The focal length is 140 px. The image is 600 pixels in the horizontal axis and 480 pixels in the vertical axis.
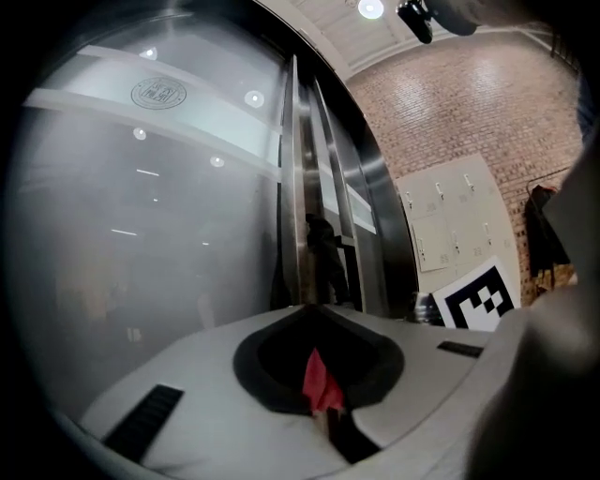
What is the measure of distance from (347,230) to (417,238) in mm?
977

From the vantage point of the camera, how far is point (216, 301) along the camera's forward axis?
0.610 feet

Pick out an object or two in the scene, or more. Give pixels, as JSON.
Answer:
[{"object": "glass door", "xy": [142, 234]}]

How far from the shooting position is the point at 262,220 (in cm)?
28.2

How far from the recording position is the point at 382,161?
42.47 inches

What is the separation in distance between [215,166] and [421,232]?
1355 mm

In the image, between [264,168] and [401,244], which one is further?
[401,244]

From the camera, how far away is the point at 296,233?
21.9cm

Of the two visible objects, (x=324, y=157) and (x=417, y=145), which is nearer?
(x=324, y=157)

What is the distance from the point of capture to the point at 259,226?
0.27 meters

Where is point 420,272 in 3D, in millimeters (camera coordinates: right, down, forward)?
(919, 279, 939)

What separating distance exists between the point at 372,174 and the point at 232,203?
1.24 metres

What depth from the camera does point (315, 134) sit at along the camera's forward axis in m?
0.56

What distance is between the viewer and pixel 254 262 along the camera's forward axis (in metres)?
0.25

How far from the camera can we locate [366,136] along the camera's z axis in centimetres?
118.0

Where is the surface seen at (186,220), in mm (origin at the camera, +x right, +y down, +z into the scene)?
(-182, -26, 176)

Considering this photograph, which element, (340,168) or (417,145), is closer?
(340,168)

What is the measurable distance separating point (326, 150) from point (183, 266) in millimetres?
608
